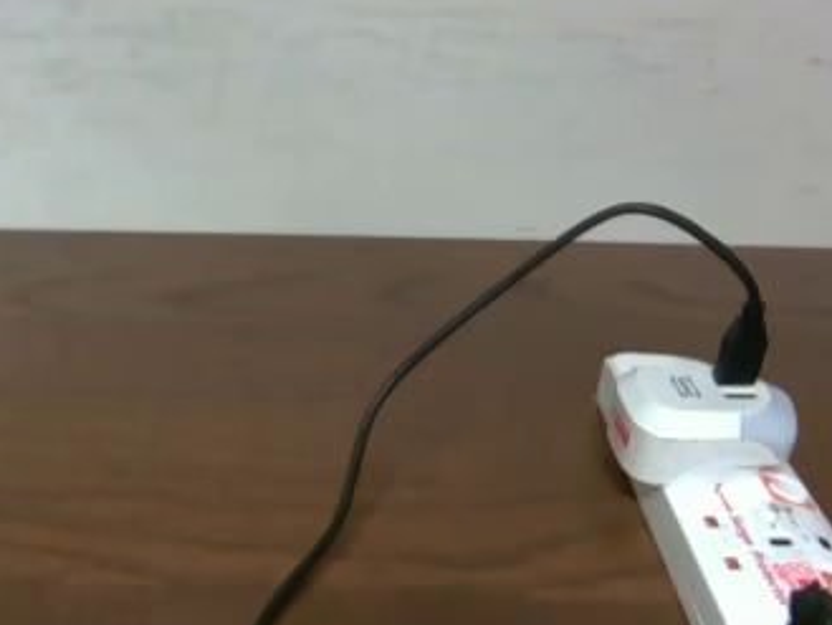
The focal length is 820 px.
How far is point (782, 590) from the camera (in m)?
0.285
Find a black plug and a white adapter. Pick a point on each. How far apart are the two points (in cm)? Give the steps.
Black plug: at (744, 342), depth ~ 32.9 cm
White adapter: at (699, 433), depth ~ 32.3 cm
Difference in the image plane ~ 4.2 cm
Depth difference = 32.9 - 32.3 = 0.6 cm
Straight-line distance = sqrt(difference in the image plane**2 + depth difference**2) = sqrt(4.2**2 + 0.6**2) = 4.2 cm
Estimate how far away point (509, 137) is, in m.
0.563
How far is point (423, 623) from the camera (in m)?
0.303
